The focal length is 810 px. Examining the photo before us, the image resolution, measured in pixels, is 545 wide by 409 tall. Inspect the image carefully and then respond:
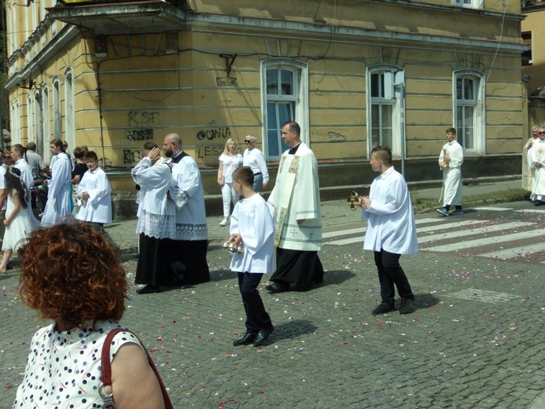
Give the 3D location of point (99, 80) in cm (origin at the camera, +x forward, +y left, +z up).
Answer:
(1820, 388, 277)

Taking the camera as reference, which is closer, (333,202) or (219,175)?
(219,175)

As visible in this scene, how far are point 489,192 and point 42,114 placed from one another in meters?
14.2

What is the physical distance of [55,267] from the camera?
2.51 metres

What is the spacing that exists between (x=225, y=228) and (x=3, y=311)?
7.48 metres

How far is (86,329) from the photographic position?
2.59 meters

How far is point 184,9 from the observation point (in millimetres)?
17734

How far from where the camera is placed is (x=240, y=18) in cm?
1853

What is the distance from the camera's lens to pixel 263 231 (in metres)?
7.03

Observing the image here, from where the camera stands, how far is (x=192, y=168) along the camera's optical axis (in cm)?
977

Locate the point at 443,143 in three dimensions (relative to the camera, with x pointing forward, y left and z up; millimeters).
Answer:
(23125, -4879, 1735)

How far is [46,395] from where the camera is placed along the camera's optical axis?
2590 mm

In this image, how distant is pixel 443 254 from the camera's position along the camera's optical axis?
11672 millimetres

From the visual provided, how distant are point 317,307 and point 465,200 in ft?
34.9

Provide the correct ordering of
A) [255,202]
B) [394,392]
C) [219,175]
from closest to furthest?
[394,392] < [255,202] < [219,175]

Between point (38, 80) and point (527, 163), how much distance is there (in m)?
15.2

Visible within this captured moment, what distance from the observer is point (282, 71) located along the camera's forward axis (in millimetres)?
19828

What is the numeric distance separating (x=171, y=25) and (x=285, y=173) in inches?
371

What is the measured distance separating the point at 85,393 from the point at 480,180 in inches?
880

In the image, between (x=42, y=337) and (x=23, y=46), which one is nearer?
(x=42, y=337)

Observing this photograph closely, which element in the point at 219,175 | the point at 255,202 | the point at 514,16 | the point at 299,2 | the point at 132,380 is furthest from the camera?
the point at 514,16

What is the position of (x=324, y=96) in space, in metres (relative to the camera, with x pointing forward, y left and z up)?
(20.38, -1.30, 2.71)
